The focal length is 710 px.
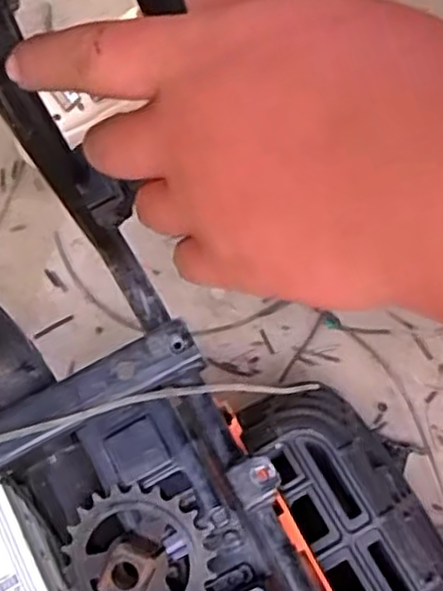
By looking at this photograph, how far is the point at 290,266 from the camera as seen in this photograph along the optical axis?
18.9 cm

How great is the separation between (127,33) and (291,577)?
0.30 meters

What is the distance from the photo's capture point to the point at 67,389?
41.4 centimetres

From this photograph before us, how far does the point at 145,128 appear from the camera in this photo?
218 mm

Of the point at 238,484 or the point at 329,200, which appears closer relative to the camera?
the point at 329,200

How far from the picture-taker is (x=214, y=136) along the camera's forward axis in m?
0.20

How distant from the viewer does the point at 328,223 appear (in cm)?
17.6

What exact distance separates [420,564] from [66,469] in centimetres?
23.7

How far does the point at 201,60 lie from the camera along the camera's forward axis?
0.20 meters

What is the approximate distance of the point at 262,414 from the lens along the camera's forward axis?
1.715 feet

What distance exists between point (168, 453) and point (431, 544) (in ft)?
0.74

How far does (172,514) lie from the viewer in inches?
15.29

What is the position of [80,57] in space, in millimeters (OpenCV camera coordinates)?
(-42, -71, 220)

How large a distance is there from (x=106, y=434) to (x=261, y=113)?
0.27 m

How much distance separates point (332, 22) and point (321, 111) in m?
0.02

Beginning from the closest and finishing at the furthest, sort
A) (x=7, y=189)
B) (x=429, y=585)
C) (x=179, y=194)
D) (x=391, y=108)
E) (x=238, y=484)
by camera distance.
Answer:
(x=391, y=108) < (x=179, y=194) < (x=238, y=484) < (x=429, y=585) < (x=7, y=189)

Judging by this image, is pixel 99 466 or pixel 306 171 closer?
pixel 306 171

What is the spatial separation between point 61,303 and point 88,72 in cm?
54.1

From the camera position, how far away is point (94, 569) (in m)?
0.40

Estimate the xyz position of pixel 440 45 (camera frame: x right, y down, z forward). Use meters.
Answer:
(0.052, -0.059, 0.170)

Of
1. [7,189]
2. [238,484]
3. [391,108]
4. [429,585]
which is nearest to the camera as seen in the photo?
[391,108]

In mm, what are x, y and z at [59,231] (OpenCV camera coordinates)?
(-172, -67, 767)
